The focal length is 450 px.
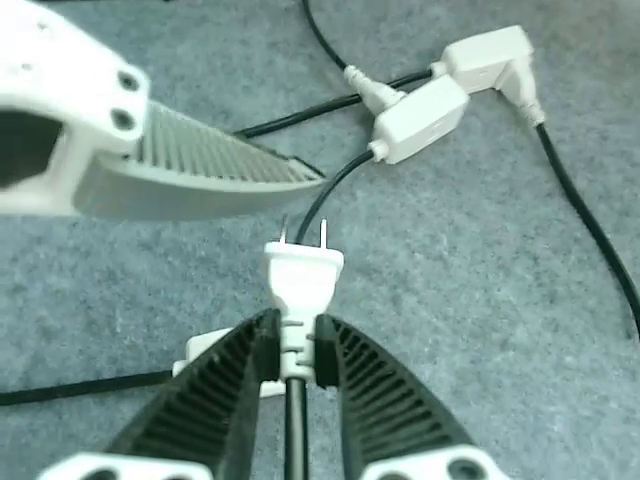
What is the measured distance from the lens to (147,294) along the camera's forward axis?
20.9 cm

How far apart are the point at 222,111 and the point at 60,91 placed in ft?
0.566

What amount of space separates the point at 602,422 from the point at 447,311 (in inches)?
3.26

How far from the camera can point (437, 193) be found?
24.0cm

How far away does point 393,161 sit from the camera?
0.241 metres

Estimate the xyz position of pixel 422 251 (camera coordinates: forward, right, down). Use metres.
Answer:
(0.227, 0.045, 0.006)

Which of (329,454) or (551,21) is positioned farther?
(551,21)

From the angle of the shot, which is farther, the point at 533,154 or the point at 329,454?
the point at 533,154

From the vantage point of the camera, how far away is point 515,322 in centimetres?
21.7

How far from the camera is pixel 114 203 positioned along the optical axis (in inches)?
4.04

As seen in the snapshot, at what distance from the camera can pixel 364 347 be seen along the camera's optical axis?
4.42 inches

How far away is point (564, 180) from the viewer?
24.6 cm

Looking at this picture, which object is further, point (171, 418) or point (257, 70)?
point (257, 70)

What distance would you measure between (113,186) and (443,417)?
0.083 meters

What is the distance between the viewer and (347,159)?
0.244 metres

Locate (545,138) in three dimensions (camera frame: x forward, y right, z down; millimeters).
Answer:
(249, 117, -56)

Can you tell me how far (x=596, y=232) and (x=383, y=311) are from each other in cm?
12.2

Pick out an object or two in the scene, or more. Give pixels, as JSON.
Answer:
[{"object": "white two-prong plastic plug", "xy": [301, 275]}]
